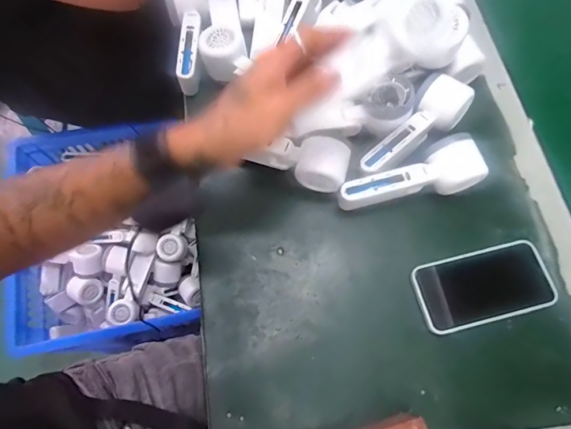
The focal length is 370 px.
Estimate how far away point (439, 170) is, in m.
0.401
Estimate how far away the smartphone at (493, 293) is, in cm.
40.4
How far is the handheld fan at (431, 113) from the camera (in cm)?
43.9
